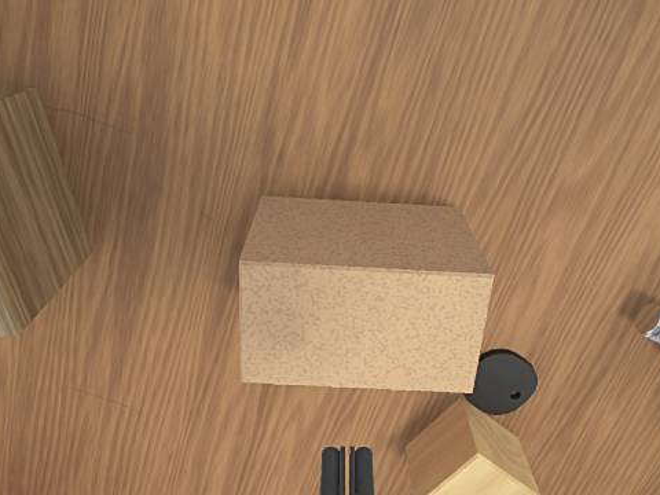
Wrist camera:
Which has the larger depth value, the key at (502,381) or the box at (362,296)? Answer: key
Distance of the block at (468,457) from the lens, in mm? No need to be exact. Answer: 205
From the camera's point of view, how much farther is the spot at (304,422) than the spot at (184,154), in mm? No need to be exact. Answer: 43
